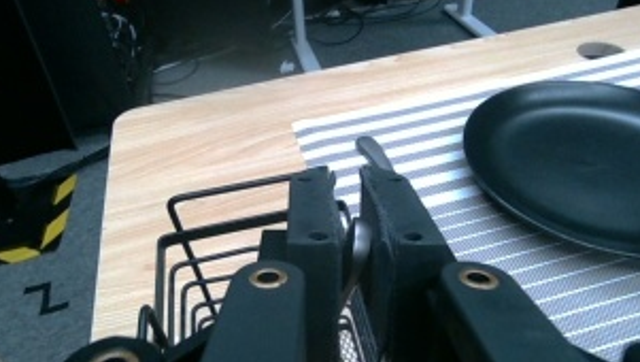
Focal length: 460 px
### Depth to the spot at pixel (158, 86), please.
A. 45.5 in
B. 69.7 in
B

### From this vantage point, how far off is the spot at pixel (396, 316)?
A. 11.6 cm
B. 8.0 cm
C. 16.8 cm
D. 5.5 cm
B

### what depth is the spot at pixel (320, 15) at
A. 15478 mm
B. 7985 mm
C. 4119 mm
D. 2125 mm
D

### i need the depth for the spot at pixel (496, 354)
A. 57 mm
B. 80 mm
A

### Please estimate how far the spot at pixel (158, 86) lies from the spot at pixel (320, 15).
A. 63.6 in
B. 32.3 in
B

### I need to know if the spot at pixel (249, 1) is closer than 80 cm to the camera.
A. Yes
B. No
B

